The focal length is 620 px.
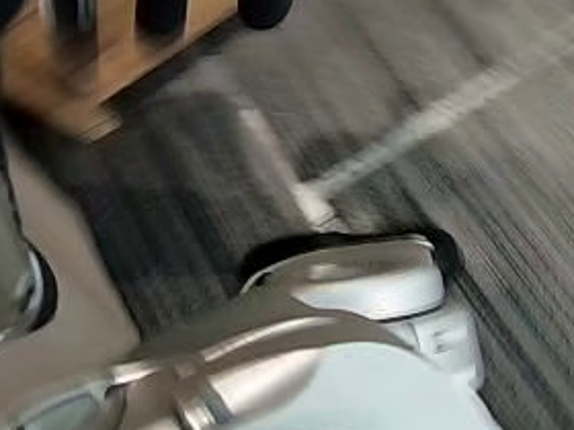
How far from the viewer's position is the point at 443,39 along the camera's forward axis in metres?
0.68

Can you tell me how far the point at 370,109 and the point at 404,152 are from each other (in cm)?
5.5

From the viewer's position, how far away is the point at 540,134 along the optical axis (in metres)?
0.67

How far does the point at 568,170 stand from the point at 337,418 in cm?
58.3

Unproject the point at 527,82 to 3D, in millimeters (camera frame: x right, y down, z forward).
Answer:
(226, -131, 675)

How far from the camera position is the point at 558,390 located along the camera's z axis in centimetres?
64.3

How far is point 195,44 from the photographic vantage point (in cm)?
68.5

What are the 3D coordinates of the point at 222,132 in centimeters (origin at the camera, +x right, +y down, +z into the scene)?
(-6.8, -9.0, 67.2)

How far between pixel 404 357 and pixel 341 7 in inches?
22.82

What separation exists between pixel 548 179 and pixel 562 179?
12 millimetres

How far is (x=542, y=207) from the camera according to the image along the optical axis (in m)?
0.66

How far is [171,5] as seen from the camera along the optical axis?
188 millimetres

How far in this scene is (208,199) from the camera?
66.4cm

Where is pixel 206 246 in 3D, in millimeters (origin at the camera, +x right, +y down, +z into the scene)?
(-85, 34, 660)

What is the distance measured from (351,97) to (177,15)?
1.615 feet

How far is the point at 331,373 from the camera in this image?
0.15 metres

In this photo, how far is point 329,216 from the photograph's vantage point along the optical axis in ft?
2.17

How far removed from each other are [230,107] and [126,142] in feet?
0.40
